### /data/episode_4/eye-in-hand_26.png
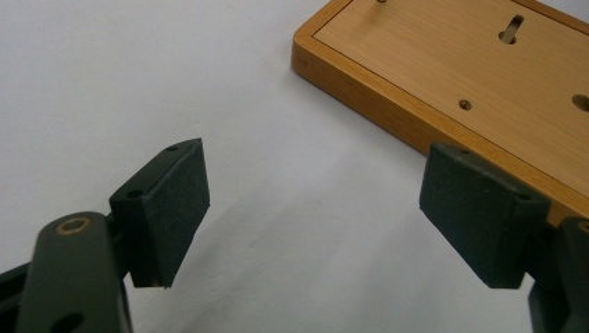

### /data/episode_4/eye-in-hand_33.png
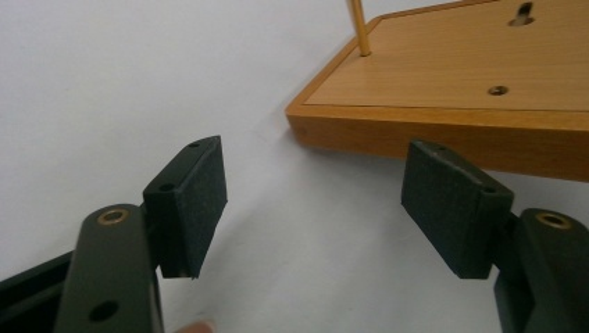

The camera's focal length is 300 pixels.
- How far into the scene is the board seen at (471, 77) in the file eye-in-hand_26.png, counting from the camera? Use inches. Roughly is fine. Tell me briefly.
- 6 in, roughly.
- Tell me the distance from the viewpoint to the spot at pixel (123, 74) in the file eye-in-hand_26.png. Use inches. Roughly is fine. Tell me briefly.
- Depth: 6 in.
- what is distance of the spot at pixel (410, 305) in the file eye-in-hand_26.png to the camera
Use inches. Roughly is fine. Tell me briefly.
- 5 in, roughly.
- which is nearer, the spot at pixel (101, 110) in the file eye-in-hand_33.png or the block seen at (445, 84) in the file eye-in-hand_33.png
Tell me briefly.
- The closer one is the block seen at (445, 84) in the file eye-in-hand_33.png.
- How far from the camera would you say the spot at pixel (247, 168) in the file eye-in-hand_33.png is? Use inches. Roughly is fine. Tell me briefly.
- Estimated at 6 in.
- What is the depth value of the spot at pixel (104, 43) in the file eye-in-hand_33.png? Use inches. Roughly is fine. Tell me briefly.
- That's 7 in.
